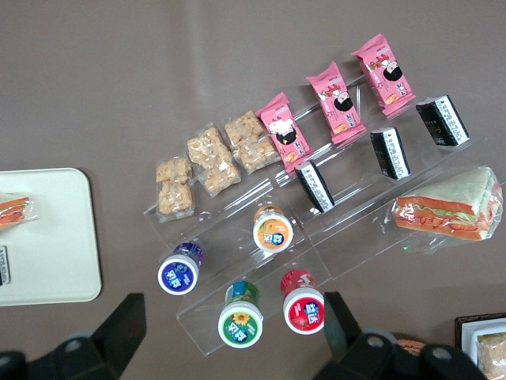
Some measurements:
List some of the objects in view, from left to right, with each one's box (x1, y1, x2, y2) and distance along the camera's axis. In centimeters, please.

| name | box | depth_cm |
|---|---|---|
| white tray | [0, 168, 101, 306] | 59.7 |
| clear plastic tray | [145, 77, 485, 355] | 59.7 |
| pink snack packet | [255, 93, 313, 173] | 50.4 |
| black wrapped snack bar | [295, 162, 334, 213] | 44.0 |
| pink snack packet | [307, 62, 366, 145] | 50.3 |
| pink snack packet | [352, 34, 415, 117] | 49.3 |
| black wrapped snack bar | [370, 127, 410, 180] | 43.3 |
| wrapped sandwich | [394, 167, 502, 241] | 33.7 |
| black wrapped snack bar | [416, 95, 469, 146] | 43.1 |
| white tray | [461, 318, 506, 366] | 59.7 |

